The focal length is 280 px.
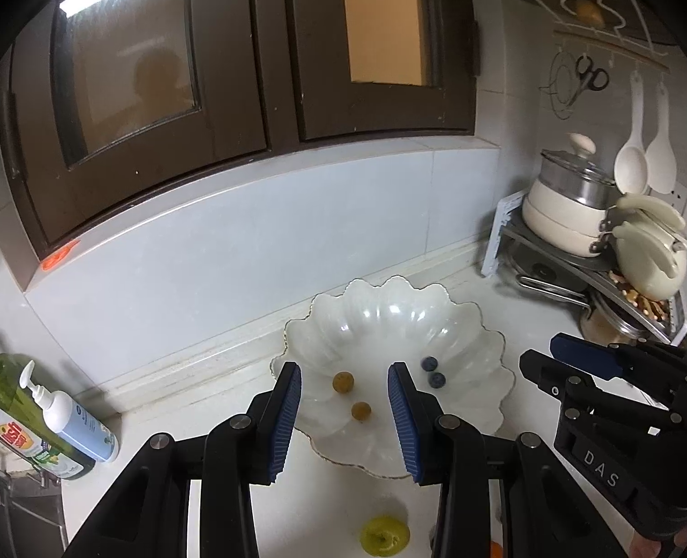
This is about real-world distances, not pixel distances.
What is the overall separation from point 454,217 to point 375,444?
0.392 m

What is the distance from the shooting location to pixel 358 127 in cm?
36.3

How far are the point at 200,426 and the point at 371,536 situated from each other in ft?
0.855

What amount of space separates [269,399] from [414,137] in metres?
0.444

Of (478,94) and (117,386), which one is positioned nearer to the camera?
(117,386)

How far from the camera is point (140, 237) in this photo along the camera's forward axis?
239mm

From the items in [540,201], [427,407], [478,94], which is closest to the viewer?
[427,407]

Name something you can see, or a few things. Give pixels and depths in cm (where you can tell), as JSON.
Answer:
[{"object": "scalloped white dish", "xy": [393, 316], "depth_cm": 40.9}, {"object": "pump bottle", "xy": [69, 419]}, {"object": "green bottle", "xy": [11, 398]}]

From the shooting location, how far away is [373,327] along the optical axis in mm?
408

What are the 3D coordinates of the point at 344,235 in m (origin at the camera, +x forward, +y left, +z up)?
(0.374, -0.002, 0.059)

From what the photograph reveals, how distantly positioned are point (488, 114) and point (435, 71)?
0.446 ft

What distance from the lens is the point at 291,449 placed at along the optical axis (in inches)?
11.18

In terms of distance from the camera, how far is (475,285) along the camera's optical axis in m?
0.499

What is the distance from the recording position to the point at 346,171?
0.324 m

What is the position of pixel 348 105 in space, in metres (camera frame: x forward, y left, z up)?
(0.338, -0.007, 0.245)

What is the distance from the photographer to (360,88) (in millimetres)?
331

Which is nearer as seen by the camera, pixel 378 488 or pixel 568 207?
pixel 378 488

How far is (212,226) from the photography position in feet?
0.914
